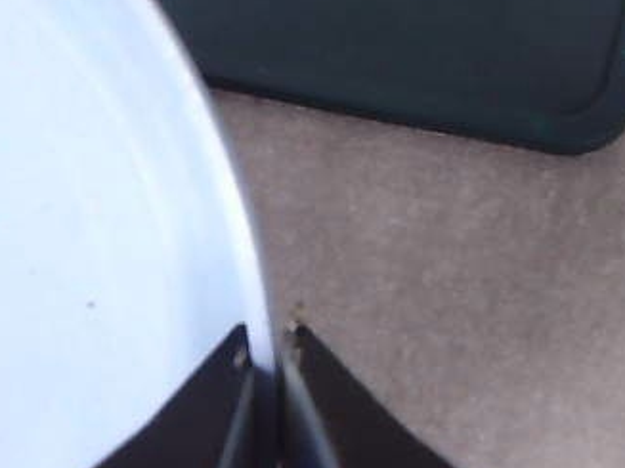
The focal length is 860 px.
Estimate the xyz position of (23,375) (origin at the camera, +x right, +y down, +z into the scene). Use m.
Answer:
(-0.056, 0.027, 0.166)

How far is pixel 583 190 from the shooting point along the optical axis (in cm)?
30.9

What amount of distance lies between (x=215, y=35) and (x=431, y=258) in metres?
0.129

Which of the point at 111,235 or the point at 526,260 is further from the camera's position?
the point at 526,260

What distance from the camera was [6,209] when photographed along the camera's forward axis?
0.159 m

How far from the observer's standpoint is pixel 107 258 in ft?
0.507

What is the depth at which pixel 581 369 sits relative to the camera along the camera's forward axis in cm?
29.5

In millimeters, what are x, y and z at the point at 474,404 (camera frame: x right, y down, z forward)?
(55, 57, 299)

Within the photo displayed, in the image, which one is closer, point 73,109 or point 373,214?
point 73,109

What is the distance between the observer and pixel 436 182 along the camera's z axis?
0.321 meters

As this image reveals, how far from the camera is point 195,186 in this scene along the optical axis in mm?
143

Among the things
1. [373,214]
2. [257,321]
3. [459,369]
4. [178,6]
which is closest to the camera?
[257,321]

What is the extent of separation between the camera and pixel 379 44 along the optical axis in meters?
0.335

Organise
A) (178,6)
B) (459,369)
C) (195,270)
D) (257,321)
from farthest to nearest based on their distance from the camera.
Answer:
(178,6) > (459,369) > (195,270) > (257,321)

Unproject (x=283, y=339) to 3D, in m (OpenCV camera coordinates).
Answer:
(-0.004, 0.015, 0.125)

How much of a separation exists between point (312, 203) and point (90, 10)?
0.634ft

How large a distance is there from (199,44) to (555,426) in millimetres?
199

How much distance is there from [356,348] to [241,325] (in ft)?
0.617

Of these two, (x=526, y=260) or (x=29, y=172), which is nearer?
(x=29, y=172)

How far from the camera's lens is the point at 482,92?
1.056 ft

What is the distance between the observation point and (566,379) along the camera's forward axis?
29.6cm

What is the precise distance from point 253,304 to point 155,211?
0.124 ft

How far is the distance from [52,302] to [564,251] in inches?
7.84
